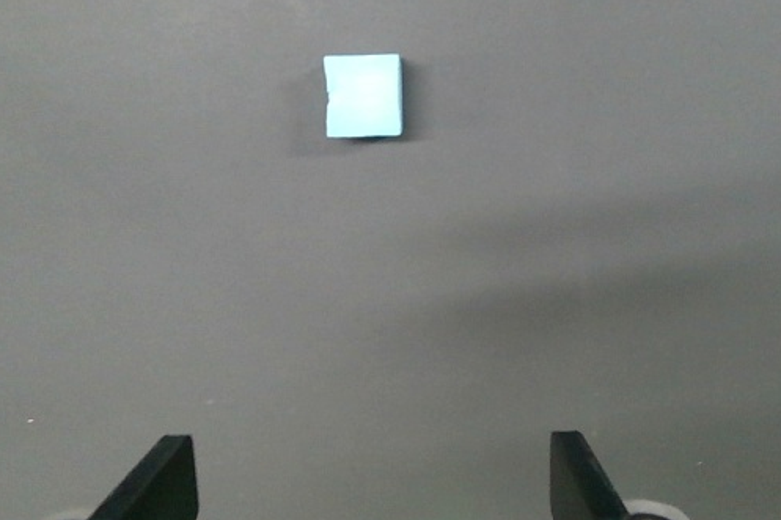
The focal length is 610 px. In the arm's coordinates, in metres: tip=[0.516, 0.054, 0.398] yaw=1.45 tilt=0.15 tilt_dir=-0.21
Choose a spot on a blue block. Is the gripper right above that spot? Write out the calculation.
Blue block: at (362, 82)
Spot straight below the gripper: (407, 207)
Gap right in the image: about -0.031 m
Gap up in the image: about 0.110 m
Image right, in the arm's axes = (cos(yaw), sin(yaw)) = (cos(1.45), sin(1.45)) = (0.121, 0.993)
Image up, in the arm's axes = (-sin(yaw), cos(yaw)) = (-0.993, 0.121)
Move = gap right * image right + gap up * image up = -0.031 * (0.121, 0.993) + 0.110 * (-0.993, 0.121) = (-0.113, -0.017) m
New position = tip + move = (0.516, 0.054) + (-0.113, -0.017) = (0.403, 0.037) m
Length of the move = sqrt((-0.113)^2 + (-0.017)^2) = 0.114 m
Lined up (within 0.02 m)? 0.114 >= 0.02, so no
